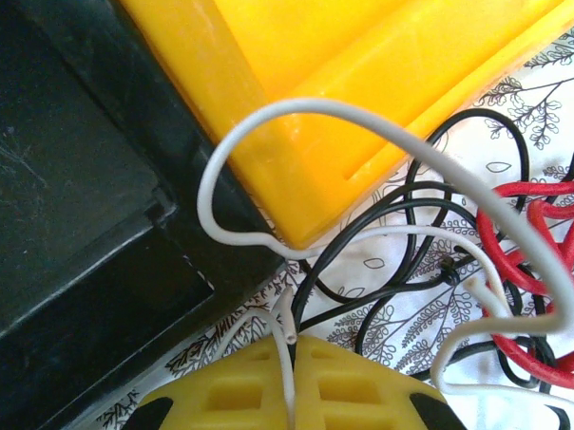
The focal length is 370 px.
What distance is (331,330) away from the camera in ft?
0.318

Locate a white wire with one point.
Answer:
(356, 120)

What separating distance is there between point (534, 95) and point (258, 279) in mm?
107

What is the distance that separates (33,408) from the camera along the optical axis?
2.50 inches

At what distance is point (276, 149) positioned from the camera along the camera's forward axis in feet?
0.204

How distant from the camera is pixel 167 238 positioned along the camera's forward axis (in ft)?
0.203

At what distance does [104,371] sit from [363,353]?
61mm

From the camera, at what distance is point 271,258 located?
0.071m

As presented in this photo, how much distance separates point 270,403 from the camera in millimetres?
62

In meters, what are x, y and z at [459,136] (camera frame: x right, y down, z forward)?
(0.053, -0.024, 0.113)

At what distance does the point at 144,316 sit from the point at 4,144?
9.0 cm

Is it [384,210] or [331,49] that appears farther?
[331,49]

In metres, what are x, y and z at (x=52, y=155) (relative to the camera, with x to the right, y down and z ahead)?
(-0.072, -0.018, 0.113)

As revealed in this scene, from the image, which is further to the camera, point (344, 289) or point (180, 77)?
point (344, 289)

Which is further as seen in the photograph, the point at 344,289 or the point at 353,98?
the point at 344,289

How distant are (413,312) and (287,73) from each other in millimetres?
81

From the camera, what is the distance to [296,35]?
4.86 inches

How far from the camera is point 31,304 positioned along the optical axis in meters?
0.058
